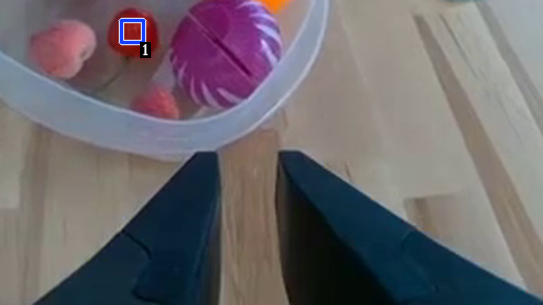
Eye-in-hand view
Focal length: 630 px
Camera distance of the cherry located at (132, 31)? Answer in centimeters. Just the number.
32.0
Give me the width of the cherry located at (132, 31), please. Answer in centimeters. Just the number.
2.6
